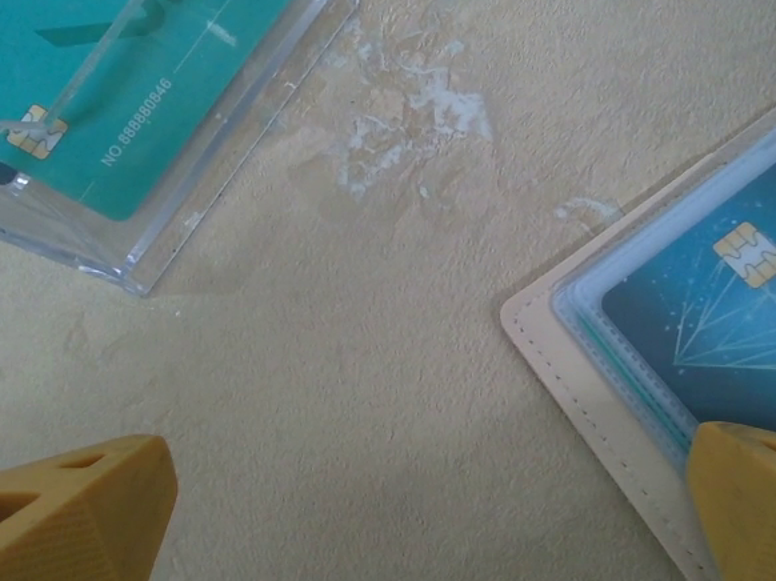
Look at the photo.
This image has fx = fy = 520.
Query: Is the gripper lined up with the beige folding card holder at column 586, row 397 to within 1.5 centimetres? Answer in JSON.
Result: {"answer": false}
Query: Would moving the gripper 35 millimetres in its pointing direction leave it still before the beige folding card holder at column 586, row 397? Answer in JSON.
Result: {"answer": false}
